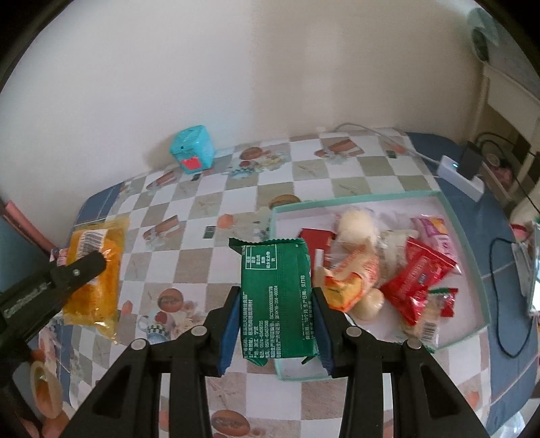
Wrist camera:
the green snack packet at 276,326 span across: 1.5 inches
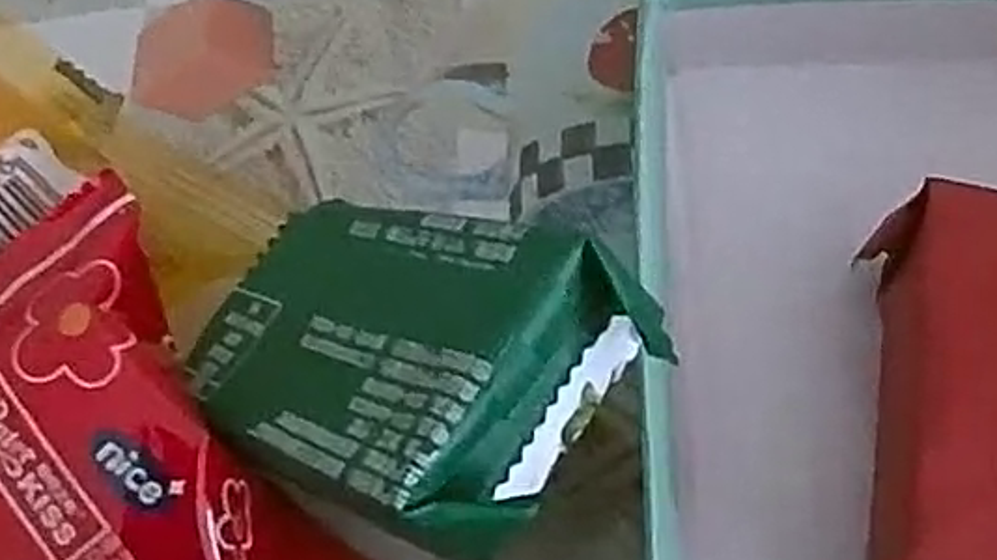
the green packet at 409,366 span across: 1.6 inches
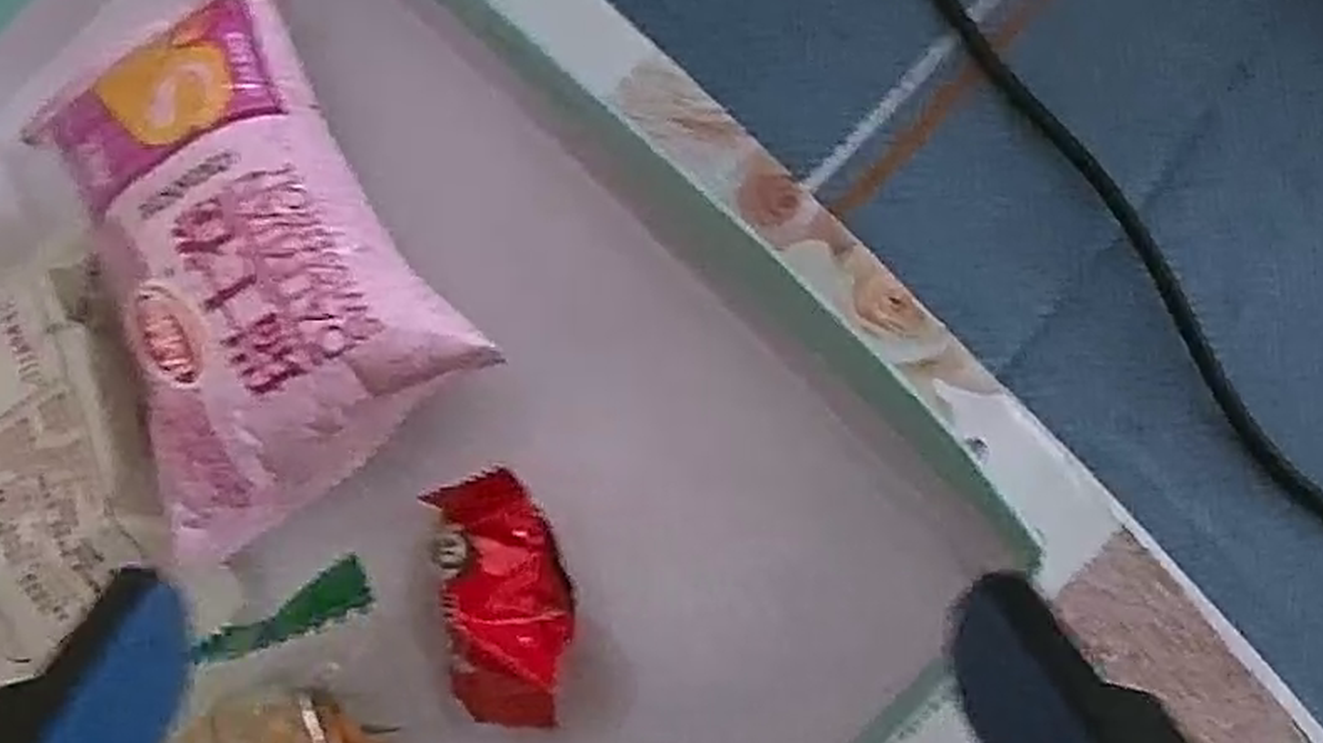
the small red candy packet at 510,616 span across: 0.8 inches
